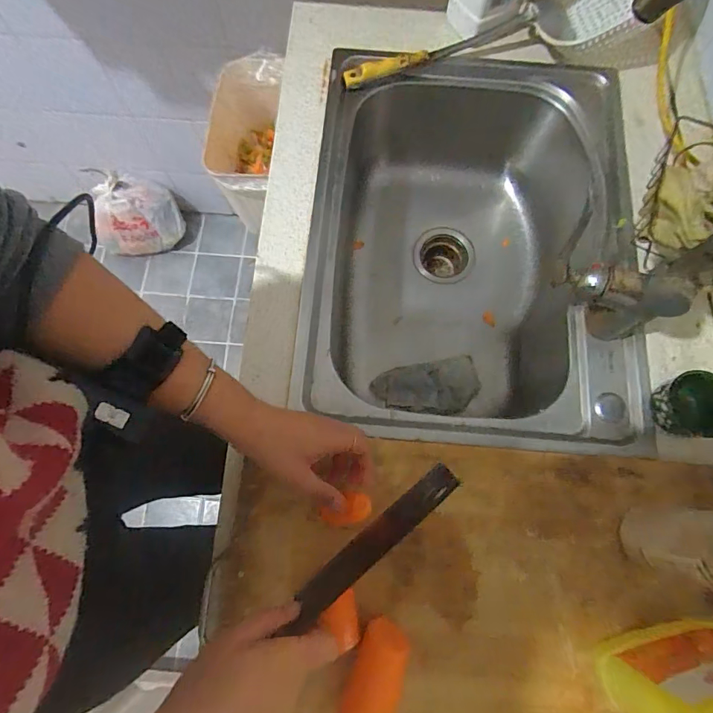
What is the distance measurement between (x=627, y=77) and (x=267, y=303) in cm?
62.7

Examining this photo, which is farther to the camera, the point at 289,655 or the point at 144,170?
the point at 144,170

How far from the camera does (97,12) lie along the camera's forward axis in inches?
34.73

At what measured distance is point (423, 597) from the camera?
451 millimetres

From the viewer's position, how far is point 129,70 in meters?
1.002

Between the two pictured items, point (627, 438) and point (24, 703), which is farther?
point (627, 438)

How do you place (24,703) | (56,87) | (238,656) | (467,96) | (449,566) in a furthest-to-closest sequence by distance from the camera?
(56,87)
(467,96)
(449,566)
(238,656)
(24,703)

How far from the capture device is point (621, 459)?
0.495 metres

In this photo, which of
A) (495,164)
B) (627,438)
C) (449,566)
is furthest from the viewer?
(495,164)

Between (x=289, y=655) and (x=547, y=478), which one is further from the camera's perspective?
(x=547, y=478)

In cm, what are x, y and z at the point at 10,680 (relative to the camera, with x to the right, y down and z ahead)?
(-15.5, 14.5, 19.8)

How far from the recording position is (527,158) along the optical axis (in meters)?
0.758

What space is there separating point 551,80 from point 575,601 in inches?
27.25

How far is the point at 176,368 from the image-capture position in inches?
13.93

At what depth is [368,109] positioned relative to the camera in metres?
0.706

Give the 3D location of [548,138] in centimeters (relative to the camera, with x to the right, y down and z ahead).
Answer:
(31.1, -35.4, 71.8)

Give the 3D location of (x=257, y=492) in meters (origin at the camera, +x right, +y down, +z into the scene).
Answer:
(-0.107, 0.147, 0.480)

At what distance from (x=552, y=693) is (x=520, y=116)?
76.2 cm

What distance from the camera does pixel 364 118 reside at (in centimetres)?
71.8

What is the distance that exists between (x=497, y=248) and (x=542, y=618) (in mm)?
591

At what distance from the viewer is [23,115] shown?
113.0 centimetres

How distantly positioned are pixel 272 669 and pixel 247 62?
91.6cm

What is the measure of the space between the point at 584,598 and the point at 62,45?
1.362 metres
